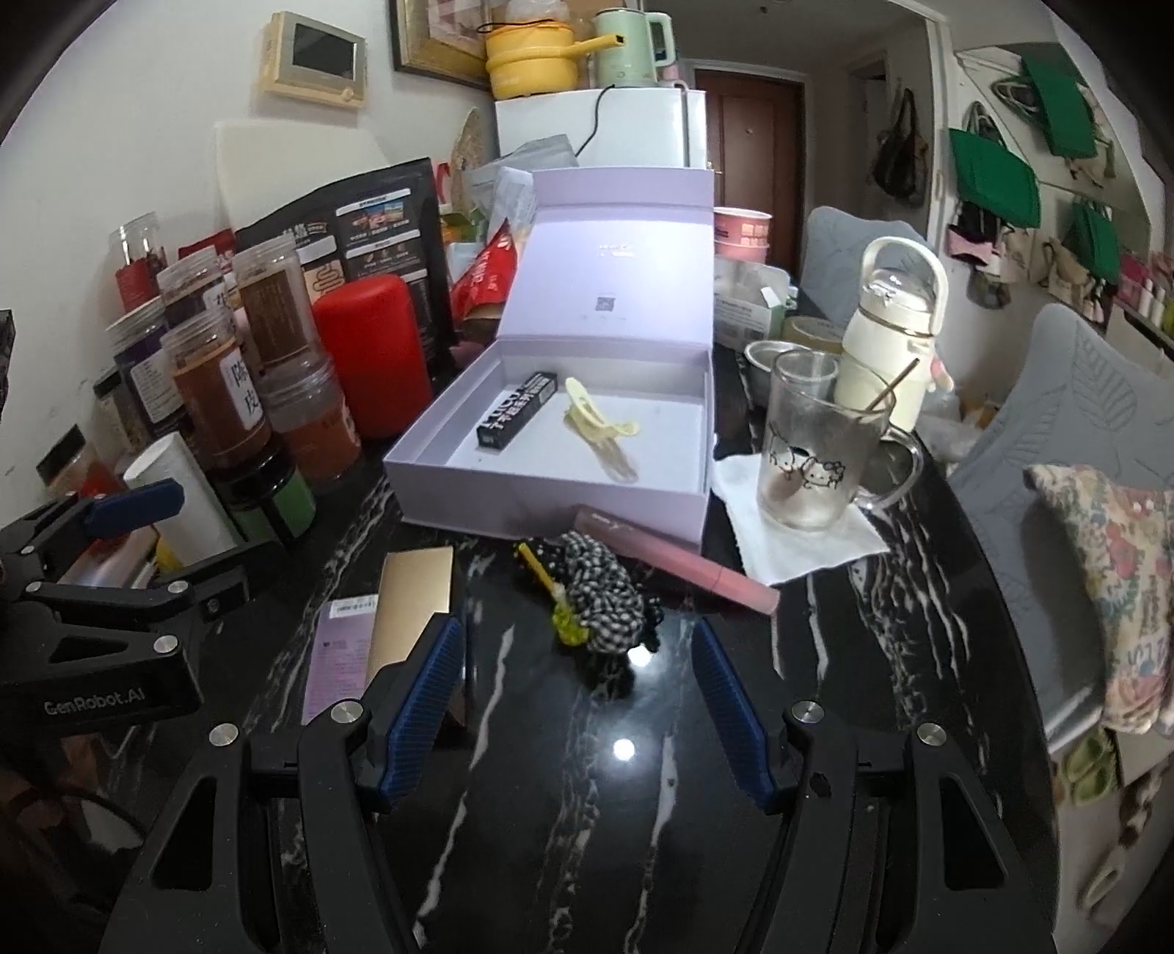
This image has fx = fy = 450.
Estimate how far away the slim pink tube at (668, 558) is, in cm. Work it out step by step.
True span ≈ 13.1 cm
Opposite edges: (575, 518), (778, 605)
Apparent span = √((778 − 575)² + (605 − 518)²) = 221 px
Depth = focal length × true span / apparent span = 450 × 13.1 / 221 = 26.7 cm
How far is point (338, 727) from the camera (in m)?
0.069
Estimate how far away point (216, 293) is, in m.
0.245
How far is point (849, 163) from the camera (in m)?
1.930
